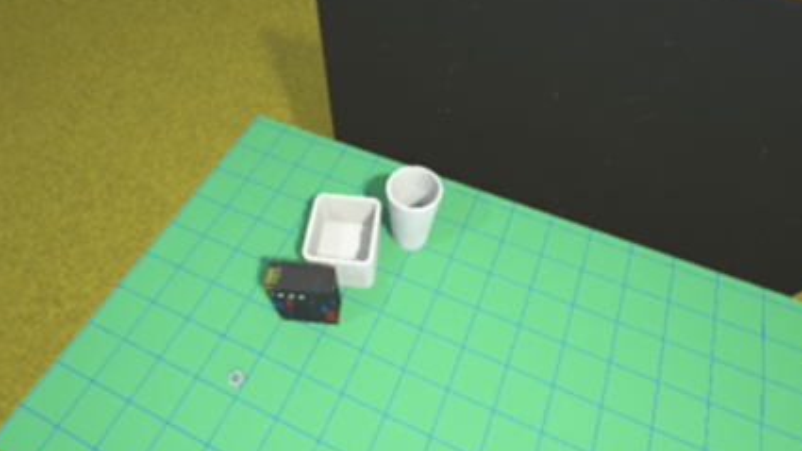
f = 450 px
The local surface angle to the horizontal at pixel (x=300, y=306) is 90 degrees.
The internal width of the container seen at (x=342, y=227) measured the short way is 3 in.
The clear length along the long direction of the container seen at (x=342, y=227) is 4 in.
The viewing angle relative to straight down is 32 degrees.
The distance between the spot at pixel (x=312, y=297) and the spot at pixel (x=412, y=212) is 6 in.
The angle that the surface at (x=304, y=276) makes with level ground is 0 degrees.
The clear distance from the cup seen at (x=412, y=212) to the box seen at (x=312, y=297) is 4 in.
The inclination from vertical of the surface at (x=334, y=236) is 90 degrees.
